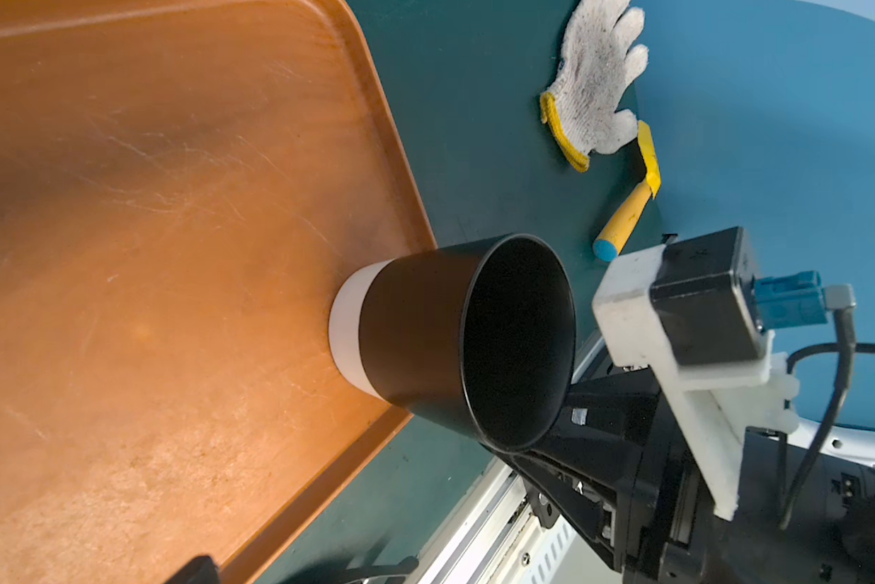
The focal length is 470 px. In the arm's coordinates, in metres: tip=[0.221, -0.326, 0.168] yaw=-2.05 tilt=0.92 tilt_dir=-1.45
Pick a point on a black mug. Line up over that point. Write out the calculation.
Black mug: at (422, 329)
Going straight down, the gripper lands at: (181, 428)
Gap right in the picture ~ 0.066 m
Gap up in the picture ~ 0.039 m
Picture right, in the arm's axes = (cos(yaw), sin(yaw)) = (cos(-2.05), sin(-2.05)) = (-0.461, -0.887)
Picture up, in the arm's axes = (-sin(yaw), cos(yaw)) = (0.887, -0.461)
Move = gap right * picture right + gap up * picture up = 0.066 * (-0.461, -0.887) + 0.039 * (0.887, -0.461) = (0.004, -0.077) m
Target = tip + move = (0.221, -0.326) + (0.004, -0.077) = (0.225, -0.403) m
Distance to move = sqrt(0.004**2 + (-0.077)**2) = 0.077 m
Already lined up (within 0.02 m)? 0.077 >= 0.02, so no
